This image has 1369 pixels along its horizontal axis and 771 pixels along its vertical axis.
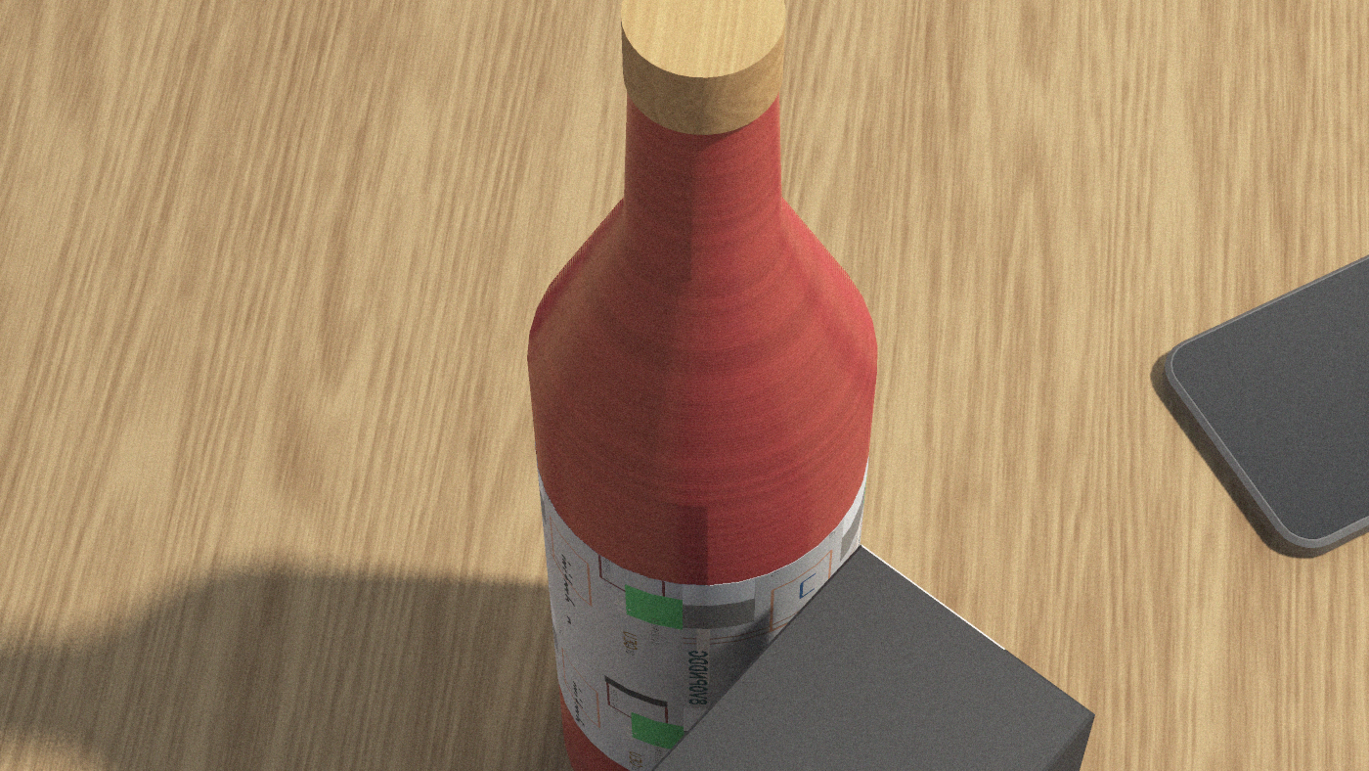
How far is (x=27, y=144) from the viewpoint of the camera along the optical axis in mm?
868

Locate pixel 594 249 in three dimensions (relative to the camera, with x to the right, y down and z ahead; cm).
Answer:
(-1.9, -2.8, 57.7)

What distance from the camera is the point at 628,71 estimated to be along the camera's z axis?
1.686 feet

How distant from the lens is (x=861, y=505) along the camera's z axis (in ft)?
2.113

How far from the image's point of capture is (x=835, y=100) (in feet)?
2.873

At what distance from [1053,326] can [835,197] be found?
3.11 inches

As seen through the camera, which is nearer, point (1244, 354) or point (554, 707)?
point (554, 707)

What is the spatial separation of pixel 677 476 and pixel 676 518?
0.52 inches

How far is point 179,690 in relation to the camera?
769mm

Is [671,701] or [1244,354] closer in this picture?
[671,701]

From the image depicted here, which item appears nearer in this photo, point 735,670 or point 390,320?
point 735,670

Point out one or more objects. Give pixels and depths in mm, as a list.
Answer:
- bottle (693,395): 570 mm

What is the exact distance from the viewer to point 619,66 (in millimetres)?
883

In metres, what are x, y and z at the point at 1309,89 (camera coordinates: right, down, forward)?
(0.196, -0.093, 0.877)

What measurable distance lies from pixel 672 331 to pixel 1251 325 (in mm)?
309

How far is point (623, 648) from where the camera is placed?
654mm

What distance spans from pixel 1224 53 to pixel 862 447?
0.324m

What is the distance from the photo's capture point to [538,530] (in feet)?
2.609
